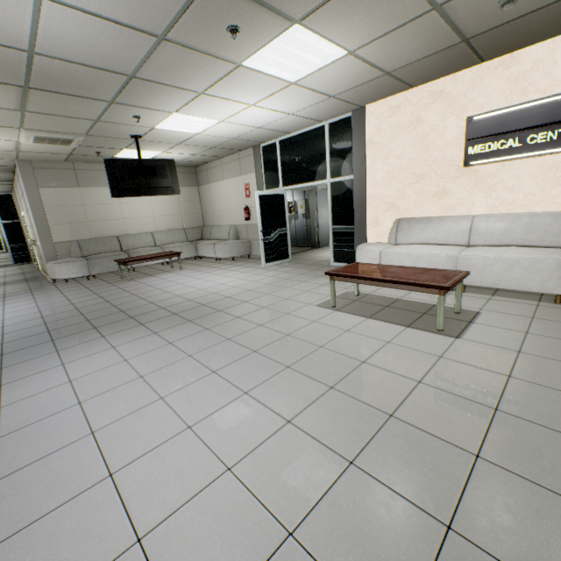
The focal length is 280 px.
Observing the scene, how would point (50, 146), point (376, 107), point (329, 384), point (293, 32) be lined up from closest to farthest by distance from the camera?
point (329, 384), point (293, 32), point (376, 107), point (50, 146)

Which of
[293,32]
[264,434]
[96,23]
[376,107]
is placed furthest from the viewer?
[376,107]

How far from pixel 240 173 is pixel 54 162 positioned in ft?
16.8

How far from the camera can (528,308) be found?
137 inches

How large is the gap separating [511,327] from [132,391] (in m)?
3.89

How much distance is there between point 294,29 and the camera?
2.98m

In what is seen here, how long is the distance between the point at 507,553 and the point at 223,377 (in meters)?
2.05

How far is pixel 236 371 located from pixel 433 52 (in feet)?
15.4

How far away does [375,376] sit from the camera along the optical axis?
239cm

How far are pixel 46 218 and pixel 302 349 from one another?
8614 millimetres

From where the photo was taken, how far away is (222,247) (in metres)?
8.95

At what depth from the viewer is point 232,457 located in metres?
1.72

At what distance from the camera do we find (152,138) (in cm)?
639

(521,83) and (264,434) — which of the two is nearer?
(264,434)

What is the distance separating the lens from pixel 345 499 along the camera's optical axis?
1413 millimetres

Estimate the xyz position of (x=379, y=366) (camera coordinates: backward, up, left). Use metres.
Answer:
(-2.53, -0.78, -0.90)

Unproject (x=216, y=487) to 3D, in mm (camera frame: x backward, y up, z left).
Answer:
(-1531, -1132, 352)

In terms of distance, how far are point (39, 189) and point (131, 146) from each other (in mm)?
3041

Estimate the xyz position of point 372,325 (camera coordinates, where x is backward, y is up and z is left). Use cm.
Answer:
(-339, -55, -111)

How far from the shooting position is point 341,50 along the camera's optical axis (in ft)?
11.4

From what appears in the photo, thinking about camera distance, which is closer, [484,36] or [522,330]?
[522,330]

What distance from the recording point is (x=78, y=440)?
1960 millimetres

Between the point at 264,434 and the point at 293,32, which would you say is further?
the point at 293,32
